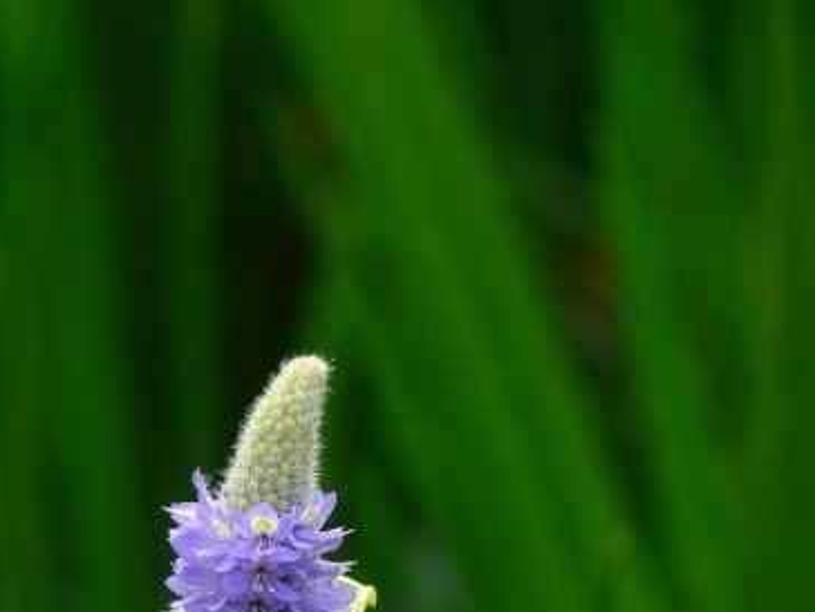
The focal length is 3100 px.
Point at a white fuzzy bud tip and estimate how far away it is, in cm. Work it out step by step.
Location: (280, 440)
Endpoints: (247, 512), (314, 355)
Apparent span = sqrt((314 - 247)**2 + (512 - 355)**2) = 171 px
Actual span ~ 3.1 cm
Depth = focal length * actual span / apparent span = 3100 * 3.1 / 171 = 56.2 cm
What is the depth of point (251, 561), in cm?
55.6
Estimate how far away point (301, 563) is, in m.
0.57
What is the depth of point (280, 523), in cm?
56.1
